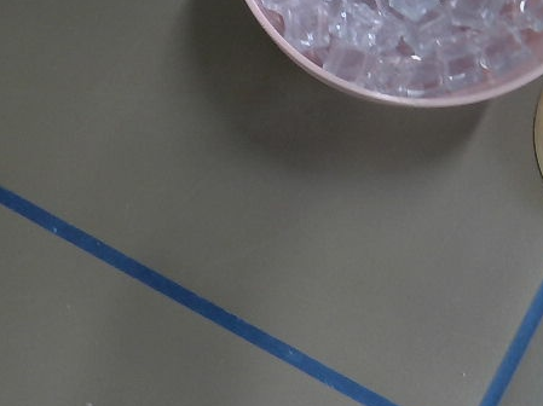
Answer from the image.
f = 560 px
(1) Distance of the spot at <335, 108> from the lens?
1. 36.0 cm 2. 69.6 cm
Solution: 1
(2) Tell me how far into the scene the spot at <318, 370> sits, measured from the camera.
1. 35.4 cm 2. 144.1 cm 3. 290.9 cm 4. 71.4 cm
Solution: 1
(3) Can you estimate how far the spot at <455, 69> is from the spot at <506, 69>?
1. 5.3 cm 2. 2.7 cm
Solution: 2
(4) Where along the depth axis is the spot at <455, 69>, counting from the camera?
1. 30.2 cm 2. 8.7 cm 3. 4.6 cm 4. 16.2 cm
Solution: 1
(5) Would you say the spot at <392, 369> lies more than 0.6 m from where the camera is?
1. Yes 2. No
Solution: 2
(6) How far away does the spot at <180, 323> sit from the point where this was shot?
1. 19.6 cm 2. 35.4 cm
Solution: 2
